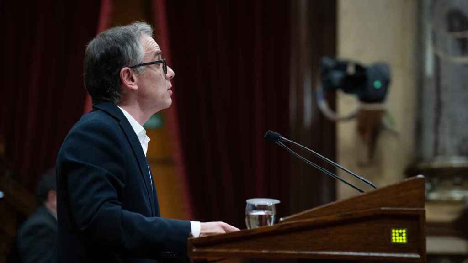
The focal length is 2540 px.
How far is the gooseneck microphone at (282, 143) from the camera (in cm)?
721.0
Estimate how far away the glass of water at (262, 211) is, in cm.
708.6
